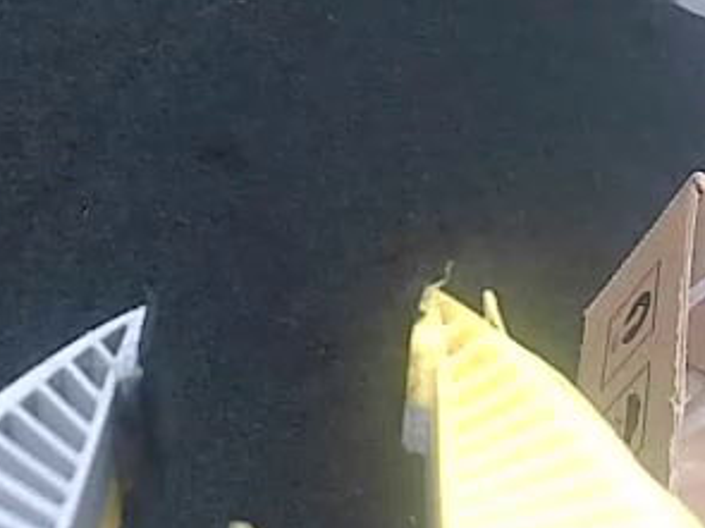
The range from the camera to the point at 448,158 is 29.8cm.
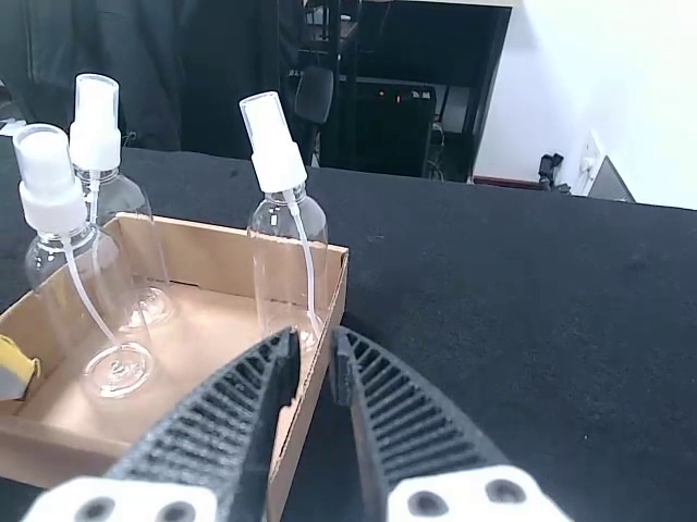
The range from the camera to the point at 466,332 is 33.5cm.
